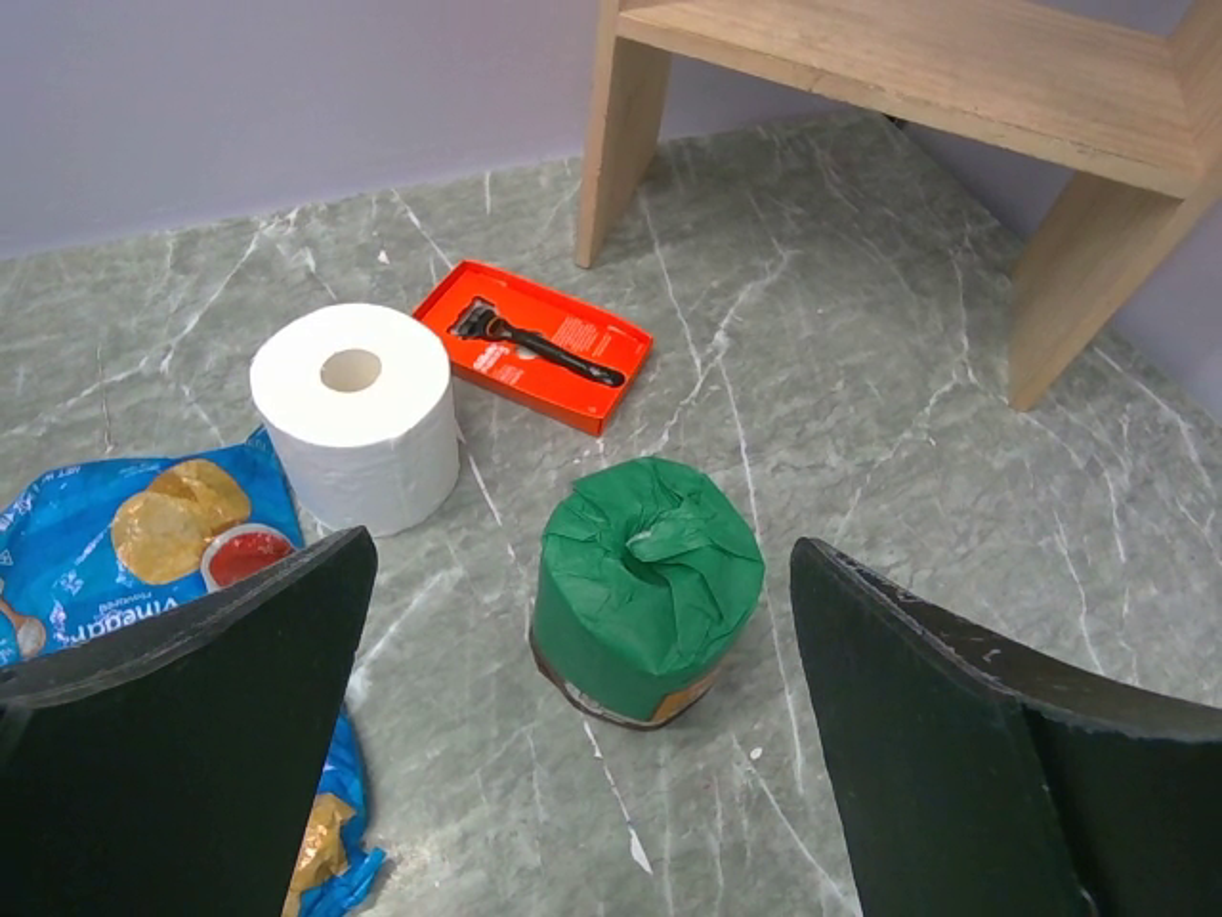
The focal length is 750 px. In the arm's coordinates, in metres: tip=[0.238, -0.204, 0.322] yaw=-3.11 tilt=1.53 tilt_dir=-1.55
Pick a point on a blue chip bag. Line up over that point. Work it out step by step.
Blue chip bag: pixel (111, 543)
Where the gripper would land: (521, 842)
Gap right in the image ≈ -0.242 m
Gap up in the image ≈ 0.134 m
Image right, in the arm's axes = (cos(yaw), sin(yaw)) = (cos(-3.11), sin(-3.11)) = (-1.000, -0.032)
Image up, in the arm's axes = (-sin(yaw), cos(yaw)) = (0.032, -1.000)
Move = gap right * image right + gap up * image up = -0.242 * (-1.000, -0.032) + 0.134 * (0.032, -1.000) = (0.246, -0.126) m
Target = tip + move = (0.238, -0.204) + (0.246, -0.126) = (0.484, -0.330) m
Length of the move = sqrt(0.246^2 + (-0.126)^2) = 0.276 m
Already lined up (within 0.02 m)? 0.276 >= 0.02, so no
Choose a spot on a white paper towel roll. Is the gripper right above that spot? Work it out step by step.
White paper towel roll: pixel (350, 383)
Where the gripper would land: (521, 842)
Gap right in the image ≈ -0.124 m
Gap up in the image ≈ 0.228 m
Image right, in the arm's axes = (cos(yaw), sin(yaw)) = (cos(-3.11), sin(-3.11)) = (-1.000, -0.032)
Image up, in the arm's axes = (-sin(yaw), cos(yaw)) = (0.032, -1.000)
Move = gap right * image right + gap up * image up = -0.124 * (-1.000, -0.032) + 0.228 * (0.032, -1.000) = (0.131, -0.224) m
Target = tip + move = (0.238, -0.204) + (0.131, -0.224) = (0.369, -0.428) m
Length of the move = sqrt(0.131^2 + (-0.224)^2) = 0.259 m
Lined up (within 0.02 m)? 0.259 >= 0.02, so no
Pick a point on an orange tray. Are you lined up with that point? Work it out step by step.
Orange tray: pixel (503, 367)
Where the gripper would land: (521, 842)
Gap right in the image ≈ -0.041 m
Gap up in the image ≈ 0.318 m
Image right, in the arm's axes = (cos(yaw), sin(yaw)) = (cos(-3.11), sin(-3.11)) = (-1.000, -0.032)
Image up, in the arm's axes = (-sin(yaw), cos(yaw)) = (0.032, -1.000)
Move = gap right * image right + gap up * image up = -0.041 * (-1.000, -0.032) + 0.318 * (0.032, -1.000) = (0.051, -0.317) m
Target = tip + move = (0.238, -0.204) + (0.051, -0.317) = (0.289, -0.521) m
Length of the move = sqrt(0.051^2 + (-0.317)^2) = 0.321 m
Lined up (within 0.02 m)? 0.321 >= 0.02, so no
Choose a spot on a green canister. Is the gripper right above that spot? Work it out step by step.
Green canister: pixel (652, 568)
Where the gripper would land: (521, 842)
Gap right in the image ≈ 0.051 m
Gap up in the image ≈ 0.105 m
Image right, in the arm's axes = (cos(yaw), sin(yaw)) = (cos(-3.11), sin(-3.11)) = (-1.000, -0.032)
Image up, in the arm's axes = (-sin(yaw), cos(yaw)) = (0.032, -1.000)
Move = gap right * image right + gap up * image up = 0.051 * (-1.000, -0.032) + 0.105 * (0.032, -1.000) = (-0.048, -0.107) m
Target = tip + move = (0.238, -0.204) + (-0.048, -0.107) = (0.190, -0.311) m
Length of the move = sqrt((-0.048)^2 + (-0.107)^2) = 0.117 m
Lined up (within 0.02 m)? 0.117 >= 0.02, so no
